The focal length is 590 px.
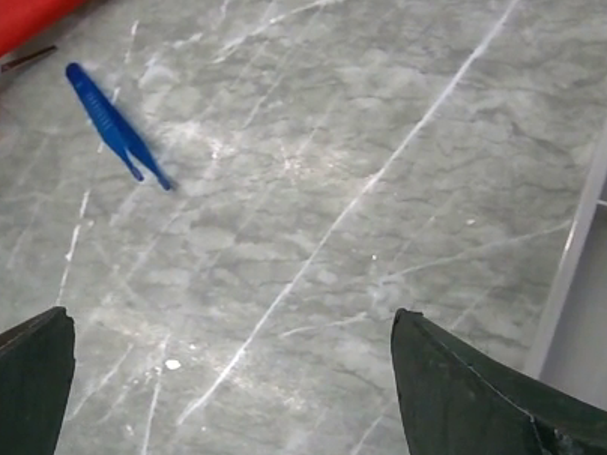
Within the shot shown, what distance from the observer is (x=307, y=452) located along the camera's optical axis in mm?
295

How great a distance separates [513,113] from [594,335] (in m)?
0.11

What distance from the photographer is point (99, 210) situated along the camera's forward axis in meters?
0.34

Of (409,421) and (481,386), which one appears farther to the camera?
(409,421)

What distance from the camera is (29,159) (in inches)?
14.00

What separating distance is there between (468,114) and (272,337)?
14.6cm

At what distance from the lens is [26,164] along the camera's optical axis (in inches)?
14.01

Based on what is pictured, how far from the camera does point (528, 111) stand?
0.931 ft

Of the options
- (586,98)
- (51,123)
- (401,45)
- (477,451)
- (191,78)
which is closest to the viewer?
(477,451)

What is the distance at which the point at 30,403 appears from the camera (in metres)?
0.11

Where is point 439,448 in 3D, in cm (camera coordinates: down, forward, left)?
(4.2, 11.3, -2.6)

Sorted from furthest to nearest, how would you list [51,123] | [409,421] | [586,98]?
[51,123]
[586,98]
[409,421]

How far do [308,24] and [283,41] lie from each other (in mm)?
16

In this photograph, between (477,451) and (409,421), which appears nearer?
(477,451)

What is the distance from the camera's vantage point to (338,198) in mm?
303

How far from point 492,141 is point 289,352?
0.466ft

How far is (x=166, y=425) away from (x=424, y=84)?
0.22 m

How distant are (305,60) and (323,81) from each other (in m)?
0.02

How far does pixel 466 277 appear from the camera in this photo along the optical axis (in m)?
0.28

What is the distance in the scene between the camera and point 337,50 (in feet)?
1.02

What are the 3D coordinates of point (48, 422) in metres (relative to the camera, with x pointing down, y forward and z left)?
(0.043, 0.124, 0.056)

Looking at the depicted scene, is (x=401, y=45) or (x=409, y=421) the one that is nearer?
(x=409, y=421)

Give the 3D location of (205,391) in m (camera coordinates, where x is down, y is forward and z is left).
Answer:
(0.088, 0.312, 0.053)
